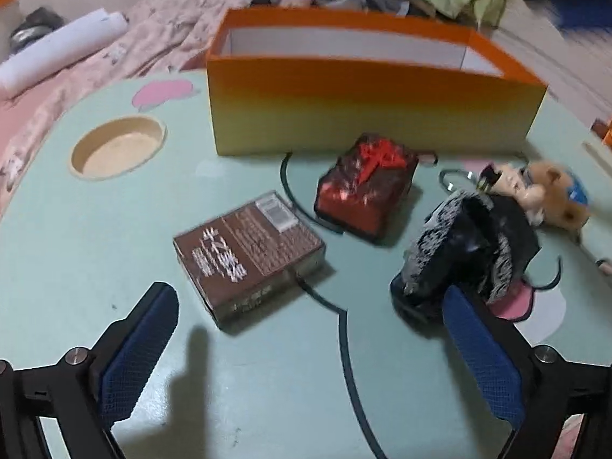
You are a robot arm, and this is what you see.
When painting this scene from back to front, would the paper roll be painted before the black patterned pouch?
Yes.
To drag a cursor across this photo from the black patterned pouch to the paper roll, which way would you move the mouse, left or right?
Left.
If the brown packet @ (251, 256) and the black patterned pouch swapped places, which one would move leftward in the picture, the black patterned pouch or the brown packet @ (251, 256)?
The black patterned pouch.
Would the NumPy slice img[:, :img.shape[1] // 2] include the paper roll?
Yes.
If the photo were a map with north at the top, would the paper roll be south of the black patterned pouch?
No.
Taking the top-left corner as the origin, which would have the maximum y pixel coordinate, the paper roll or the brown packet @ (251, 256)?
The brown packet.
